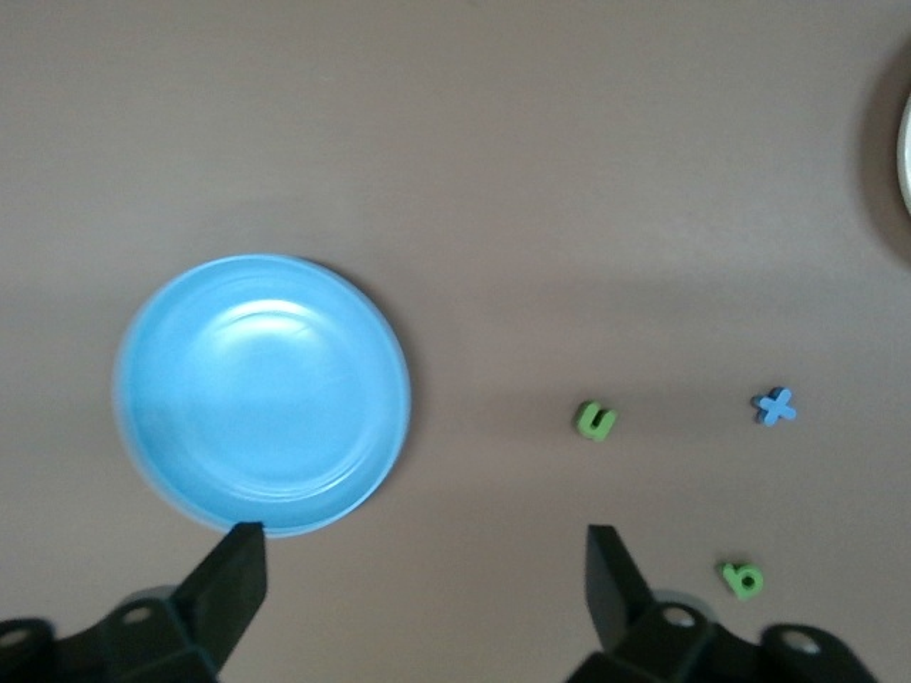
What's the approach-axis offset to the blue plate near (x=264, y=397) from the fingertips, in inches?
9.2 in.
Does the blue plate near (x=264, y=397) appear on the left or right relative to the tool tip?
Left, I think.
